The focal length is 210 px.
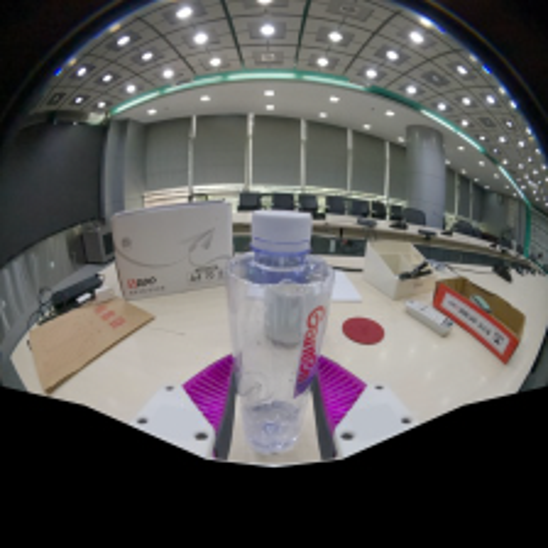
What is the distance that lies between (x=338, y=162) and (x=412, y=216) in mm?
2824

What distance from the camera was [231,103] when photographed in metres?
3.31

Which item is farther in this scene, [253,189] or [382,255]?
[253,189]

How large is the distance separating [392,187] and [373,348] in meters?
6.63

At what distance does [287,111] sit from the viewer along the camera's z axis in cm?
382.1

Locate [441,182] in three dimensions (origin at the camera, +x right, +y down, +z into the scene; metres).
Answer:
(3.511, -1.913, 3.117)

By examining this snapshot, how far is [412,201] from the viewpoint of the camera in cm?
374.7

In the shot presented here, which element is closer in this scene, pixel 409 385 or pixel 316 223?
pixel 409 385

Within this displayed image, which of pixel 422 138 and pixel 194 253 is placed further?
pixel 422 138

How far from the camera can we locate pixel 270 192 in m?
4.91

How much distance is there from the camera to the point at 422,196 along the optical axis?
11.404 feet

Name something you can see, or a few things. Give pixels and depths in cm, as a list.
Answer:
- white table [392, 373]: 27.7 cm

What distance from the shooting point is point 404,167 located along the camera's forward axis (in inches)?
203.26

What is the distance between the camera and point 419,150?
314.6 cm

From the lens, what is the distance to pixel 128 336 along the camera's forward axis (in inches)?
13.07

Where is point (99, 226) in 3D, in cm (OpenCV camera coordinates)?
(-342.1, -90.3, 297.7)

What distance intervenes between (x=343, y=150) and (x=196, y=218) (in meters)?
5.68

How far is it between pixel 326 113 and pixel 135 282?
5136mm
